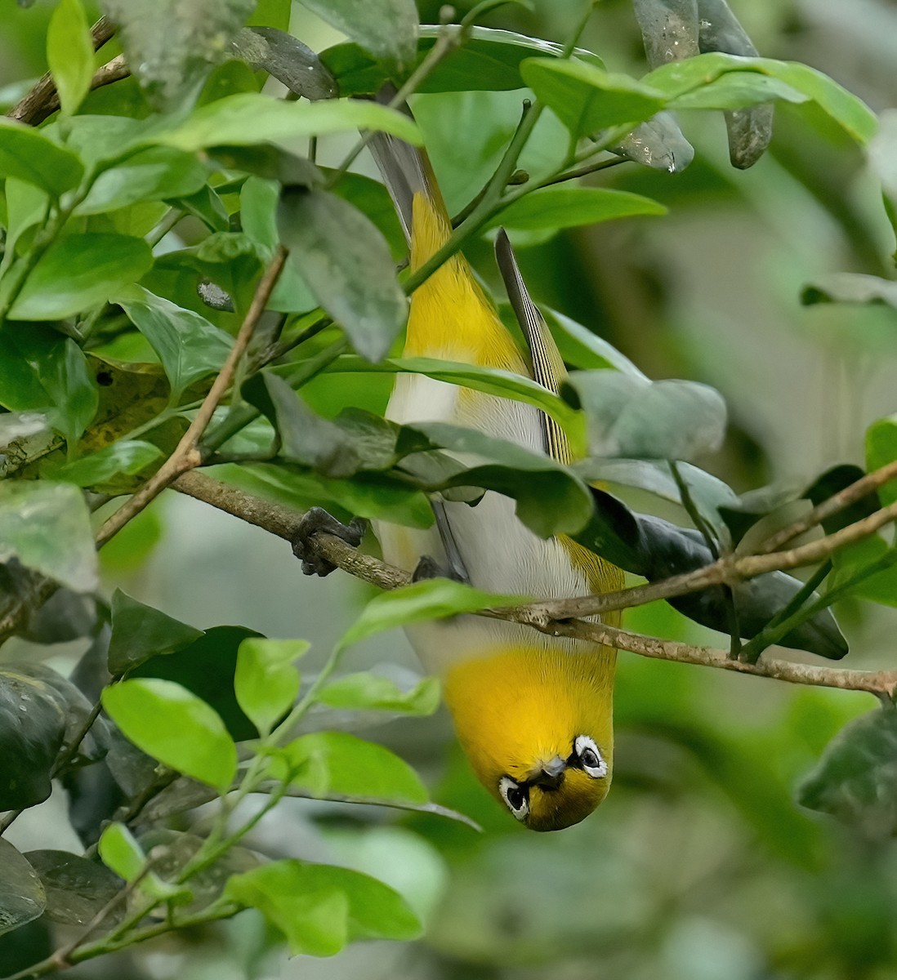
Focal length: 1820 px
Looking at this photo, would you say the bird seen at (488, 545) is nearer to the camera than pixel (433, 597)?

No.

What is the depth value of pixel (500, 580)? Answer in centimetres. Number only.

25.2

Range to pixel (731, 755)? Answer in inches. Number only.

11.9

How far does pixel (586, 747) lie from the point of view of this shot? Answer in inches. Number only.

9.7

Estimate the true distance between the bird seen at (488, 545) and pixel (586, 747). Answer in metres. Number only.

0.031

